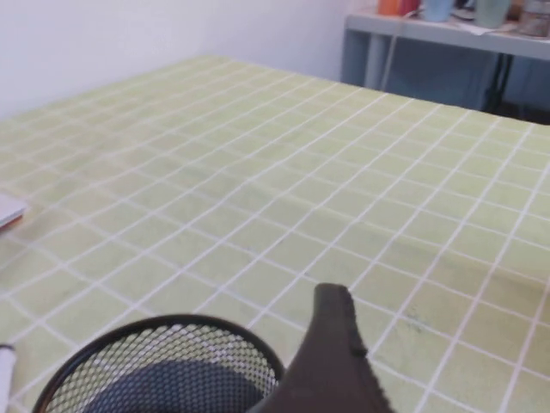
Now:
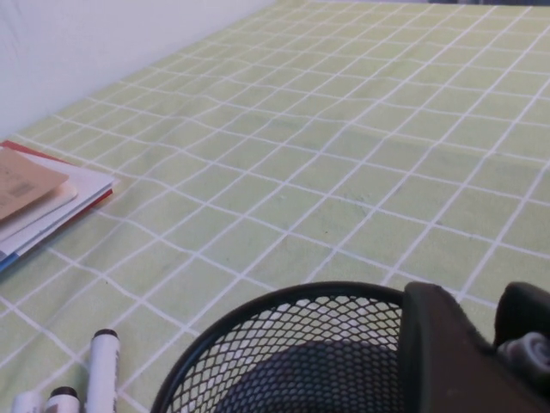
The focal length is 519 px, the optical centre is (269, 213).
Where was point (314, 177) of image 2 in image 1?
[211, 224]
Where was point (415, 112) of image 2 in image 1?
[305, 177]
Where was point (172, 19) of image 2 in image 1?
[101, 57]
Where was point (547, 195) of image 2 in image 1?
[391, 261]
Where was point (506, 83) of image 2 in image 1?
[380, 162]
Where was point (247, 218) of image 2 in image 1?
[147, 255]
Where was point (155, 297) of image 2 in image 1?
[53, 319]
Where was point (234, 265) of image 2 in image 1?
[129, 296]
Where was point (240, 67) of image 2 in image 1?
[160, 113]
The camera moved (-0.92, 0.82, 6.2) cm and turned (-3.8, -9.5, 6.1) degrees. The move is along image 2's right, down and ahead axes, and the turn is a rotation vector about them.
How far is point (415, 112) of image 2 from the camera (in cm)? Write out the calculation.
Match in image 1: (305, 177)
Lens distortion: small
With the camera's turn undone = (305, 177) rotated by (3.8, 9.5, -6.1) degrees = (388, 132)
Parallax in x = 388 - 415 = -27 px
Pixels from centre = 388 - 269 = 119 px
Depth = (focal length × move right - pixels from centre × move ahead) / parallax = (519 × (-0.92) - 119 × 6.2) / (-27) = (-477.48 - 737.8) / (-27) = -1215.28 / (-27) = 45.0 cm
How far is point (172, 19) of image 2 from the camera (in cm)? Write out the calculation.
Match in image 1: (101, 57)
Lens distortion: small
With the camera's turn undone = (101, 57) rotated by (3.8, 9.5, -6.1) degrees = (173, 40)
Parallax in y = 40 - 19 = 21 px
Pixels from centre = 40 - 213 = -173 px
Depth = (focal length × move down - pixels from centre × move ahead) / parallax = (519 × 0.82 - (-173) × 6.2) / 21 = (425.58 - (-1072.6)) / 21 = 1498.18 / 21 = 71.3 cm
